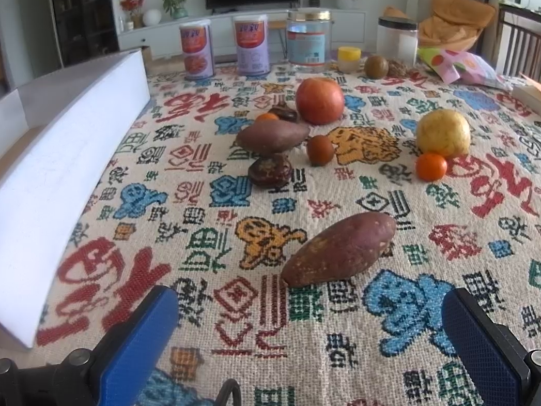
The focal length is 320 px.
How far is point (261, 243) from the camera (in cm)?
25.6
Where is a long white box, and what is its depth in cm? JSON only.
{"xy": [66, 120], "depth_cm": 25.3}
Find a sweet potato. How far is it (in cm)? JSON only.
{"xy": [348, 246], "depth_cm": 21.1}
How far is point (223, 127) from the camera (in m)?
0.422
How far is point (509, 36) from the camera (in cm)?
184.8
